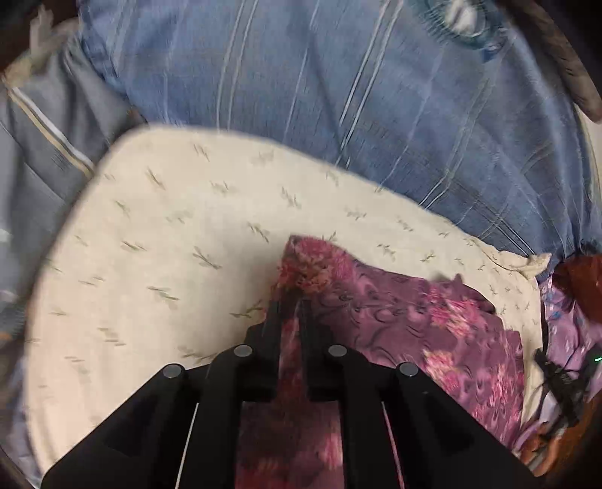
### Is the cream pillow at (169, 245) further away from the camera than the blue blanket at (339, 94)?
No.

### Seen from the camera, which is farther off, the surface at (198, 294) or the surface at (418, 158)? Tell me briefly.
The surface at (418, 158) is more distant.

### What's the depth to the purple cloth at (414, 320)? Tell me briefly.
About 6.6 inches from the camera.

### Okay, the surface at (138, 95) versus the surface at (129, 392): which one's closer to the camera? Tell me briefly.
Should be the surface at (129, 392).

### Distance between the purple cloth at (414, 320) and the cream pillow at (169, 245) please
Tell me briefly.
I get 8.2 inches.

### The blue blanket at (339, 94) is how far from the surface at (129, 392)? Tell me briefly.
roughly 12.5 inches

